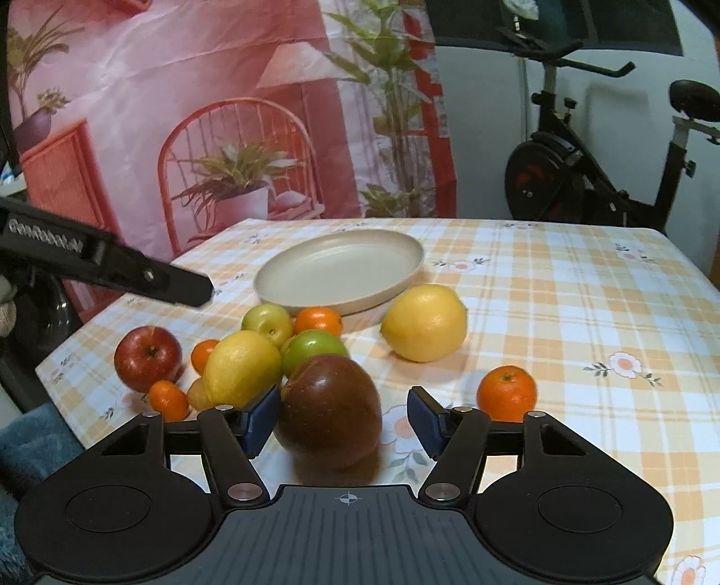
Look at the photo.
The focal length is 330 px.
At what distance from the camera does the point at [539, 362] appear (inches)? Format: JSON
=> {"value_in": 8.7}
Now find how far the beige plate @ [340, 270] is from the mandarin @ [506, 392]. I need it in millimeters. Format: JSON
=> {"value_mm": 271}
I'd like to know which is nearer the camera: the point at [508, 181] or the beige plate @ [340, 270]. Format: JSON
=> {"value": "beige plate @ [340, 270]"}
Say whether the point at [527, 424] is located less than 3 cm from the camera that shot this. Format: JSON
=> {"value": false}
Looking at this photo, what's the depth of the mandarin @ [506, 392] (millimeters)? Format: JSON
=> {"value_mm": 173}
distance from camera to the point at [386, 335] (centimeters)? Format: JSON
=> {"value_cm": 24.7}
